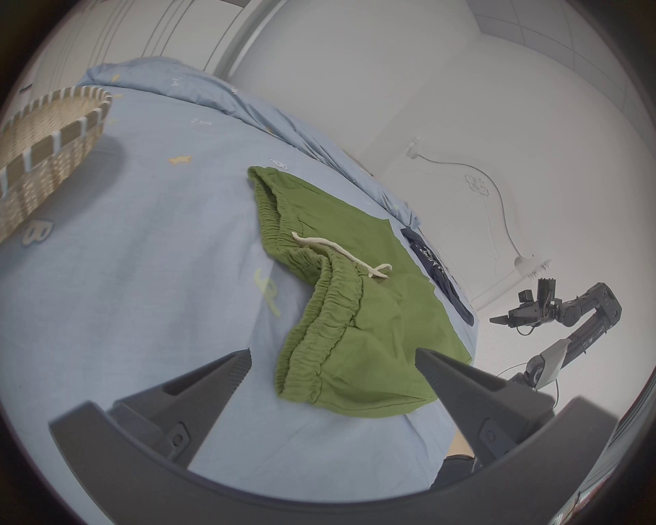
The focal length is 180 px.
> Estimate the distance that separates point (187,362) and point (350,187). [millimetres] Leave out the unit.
716
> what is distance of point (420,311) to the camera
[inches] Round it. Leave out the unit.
13
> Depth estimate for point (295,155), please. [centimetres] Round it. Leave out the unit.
52
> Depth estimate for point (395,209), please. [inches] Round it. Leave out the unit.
33
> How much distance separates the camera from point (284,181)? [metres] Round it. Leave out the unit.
0.29
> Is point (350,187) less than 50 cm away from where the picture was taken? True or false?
False
